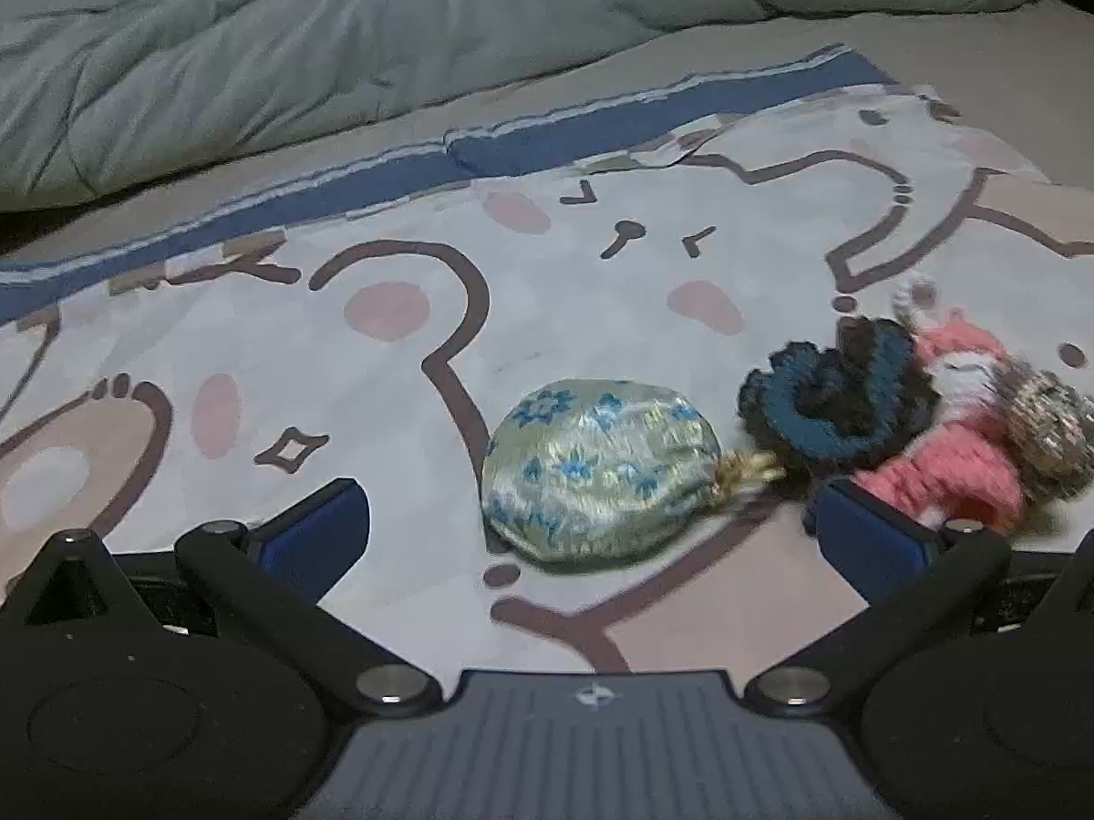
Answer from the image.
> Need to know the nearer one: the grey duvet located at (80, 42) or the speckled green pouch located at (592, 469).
the speckled green pouch
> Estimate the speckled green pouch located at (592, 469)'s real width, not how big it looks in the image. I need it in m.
0.090 meters
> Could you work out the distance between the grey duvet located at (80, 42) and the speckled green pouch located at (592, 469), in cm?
54.6 centimeters
